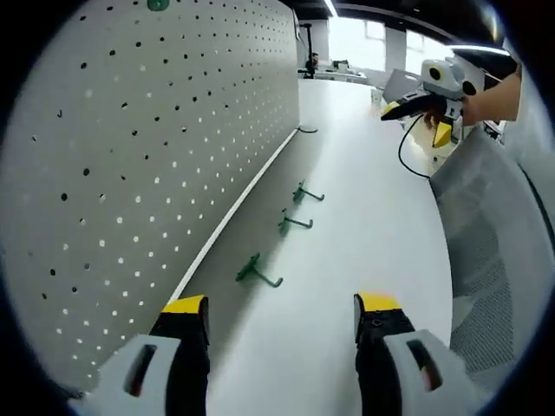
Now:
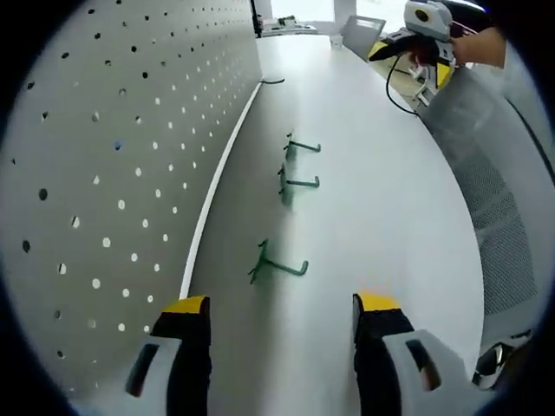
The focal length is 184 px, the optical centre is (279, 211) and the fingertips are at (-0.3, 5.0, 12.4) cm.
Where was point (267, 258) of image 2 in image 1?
[254, 267]
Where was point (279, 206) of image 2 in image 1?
[275, 235]
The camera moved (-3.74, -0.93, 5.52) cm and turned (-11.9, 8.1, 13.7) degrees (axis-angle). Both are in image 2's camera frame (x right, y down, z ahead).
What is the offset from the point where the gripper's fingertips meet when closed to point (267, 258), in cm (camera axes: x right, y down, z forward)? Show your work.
In image 1: (254, 267)
Lens distortion: small
Without the rotation = (254, 267) rotated by (11.9, -8.1, -13.7) degrees = (238, 236)
Disparity in x = 238 − 267 = -29 px
Pixels from centre = 238 − 279 = -41 px
Depth = (focal length × move right − pixels from centre × move ahead) / disparity = (184 × (-3.74) − (-41) × 5.52) / (-29) = (-688.16 − (-226.32)) / (-29) = -461.84 / (-29) = 15.9 cm
Right of the camera ≈ -1.1 cm
Down from the camera ≈ 4.2 cm
Offset = (right, down, depth) − fingertips = (-1.1, 4.2, 15.9) − (-0.3, 5.0, 12.4) = (-0.8, -0.8, 3.5) cm
Between the fingers? no
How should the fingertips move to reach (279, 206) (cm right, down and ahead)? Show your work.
In image 1: (275, 235)
Lens distortion: small
Without the rotation = (275, 235) rotated by (11.9, -8.1, -13.7) degrees = (250, 200)
Disparity in x = 250 − 279 = -29 px
Pixels from centre = 250 − 279 = -29 px
Depth = (focal length × move right − pixels from centre × move ahead) / disparity = (184 × (-3.74) − (-29) × 5.52) / (-29) = (-688.16 − (-160.08)) / (-29) = -528.08 / (-29) = 18.2 cm
Right of the camera = (x − centre x) × depth / focal length = (279 − 279) × 18.2 / 184 = 0.0 cm
Down from the camera = (y − centre y) × depth / focal length = (206 − 211) × 18.2 / 184 = -0.5 cm
Offset = (right, down, depth) − fingertips = (0.0, -0.5, 18.2) − (-0.3, 5.0, 12.4) = (0.3, -5.5, 5.8) cm
Between the fingers? no
